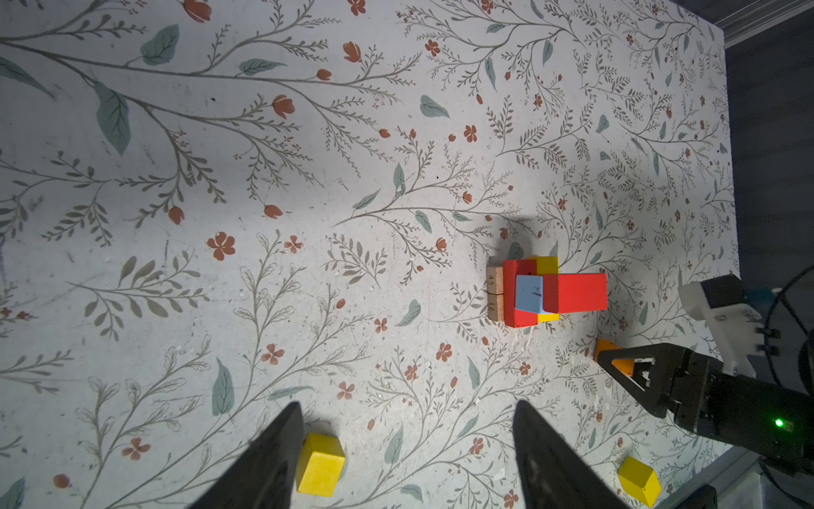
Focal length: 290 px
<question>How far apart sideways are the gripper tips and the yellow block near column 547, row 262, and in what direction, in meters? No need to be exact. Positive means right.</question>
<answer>+0.14</answer>
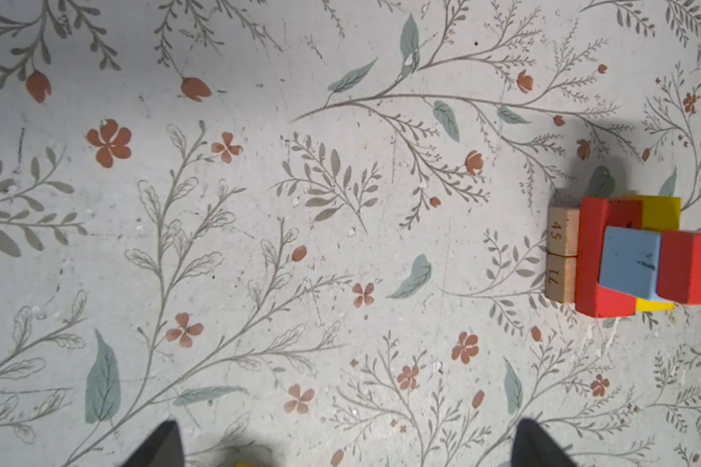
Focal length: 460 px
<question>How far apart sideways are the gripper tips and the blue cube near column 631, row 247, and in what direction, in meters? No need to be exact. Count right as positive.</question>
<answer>+0.14</answer>
